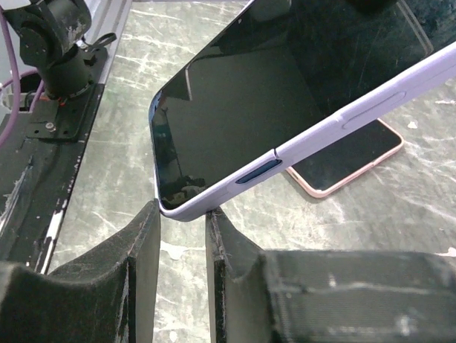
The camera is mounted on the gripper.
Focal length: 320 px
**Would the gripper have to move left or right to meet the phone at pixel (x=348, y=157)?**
Right!

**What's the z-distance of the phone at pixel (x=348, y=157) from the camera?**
The depth is 15.2 inches.

